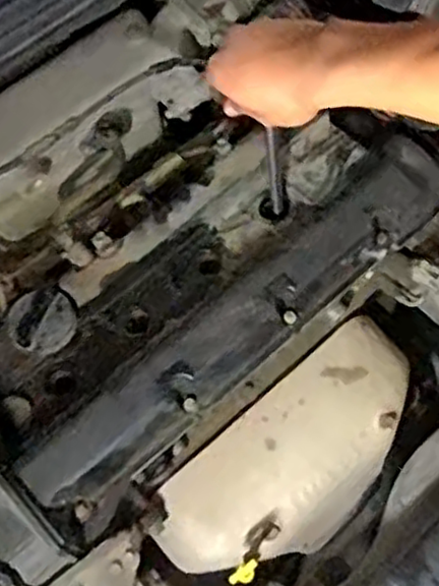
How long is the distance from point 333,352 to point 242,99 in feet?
1.046

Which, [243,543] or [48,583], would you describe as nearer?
[48,583]

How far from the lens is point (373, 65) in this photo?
455mm

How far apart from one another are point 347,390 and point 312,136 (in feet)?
0.883

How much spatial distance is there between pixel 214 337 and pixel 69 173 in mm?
244

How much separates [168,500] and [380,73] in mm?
456

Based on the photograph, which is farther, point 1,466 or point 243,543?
point 243,543

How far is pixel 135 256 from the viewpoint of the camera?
71.6 centimetres

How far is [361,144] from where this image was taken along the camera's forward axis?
74.9cm

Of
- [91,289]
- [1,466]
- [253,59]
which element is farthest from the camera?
[91,289]

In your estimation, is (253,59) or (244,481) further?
(244,481)

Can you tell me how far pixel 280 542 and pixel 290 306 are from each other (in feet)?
0.771

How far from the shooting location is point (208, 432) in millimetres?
734

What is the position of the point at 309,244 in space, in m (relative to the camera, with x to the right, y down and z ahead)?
(0.089, -0.048, 0.707)

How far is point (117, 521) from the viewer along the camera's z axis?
67.2cm

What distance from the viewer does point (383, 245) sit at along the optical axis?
73.2 centimetres

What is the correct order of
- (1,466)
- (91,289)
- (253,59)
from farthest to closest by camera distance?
(91,289), (1,466), (253,59)

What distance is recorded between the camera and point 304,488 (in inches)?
28.64

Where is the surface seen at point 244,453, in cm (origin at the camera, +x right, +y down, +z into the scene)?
(2.6, 16.0, 73.3)

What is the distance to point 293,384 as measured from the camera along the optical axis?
0.763 m

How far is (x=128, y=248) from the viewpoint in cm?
71.5

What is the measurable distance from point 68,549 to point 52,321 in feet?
0.652

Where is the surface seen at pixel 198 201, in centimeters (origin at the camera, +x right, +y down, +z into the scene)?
(-2.0, -9.2, 72.8)
